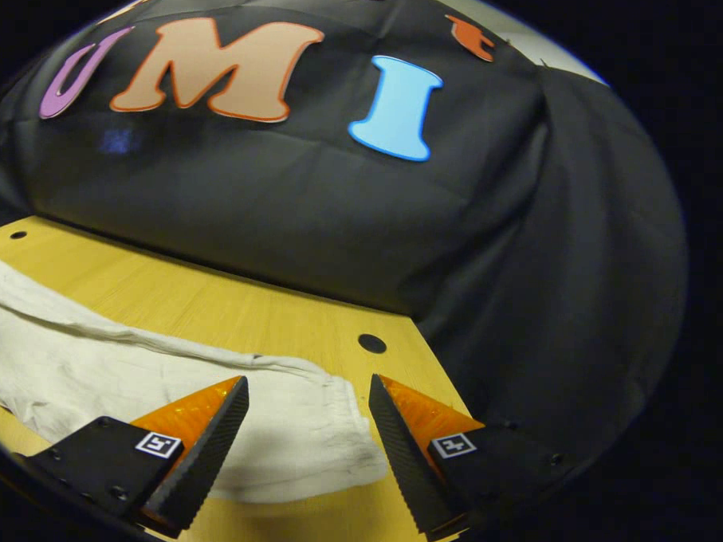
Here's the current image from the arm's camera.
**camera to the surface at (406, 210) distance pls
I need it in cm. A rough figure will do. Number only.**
49

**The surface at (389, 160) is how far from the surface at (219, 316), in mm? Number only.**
430

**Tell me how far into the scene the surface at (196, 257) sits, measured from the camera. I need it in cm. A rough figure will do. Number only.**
43

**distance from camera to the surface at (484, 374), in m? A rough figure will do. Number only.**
0.61

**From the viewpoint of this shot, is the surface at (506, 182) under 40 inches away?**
Yes.

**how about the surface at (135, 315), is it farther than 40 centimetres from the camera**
No.

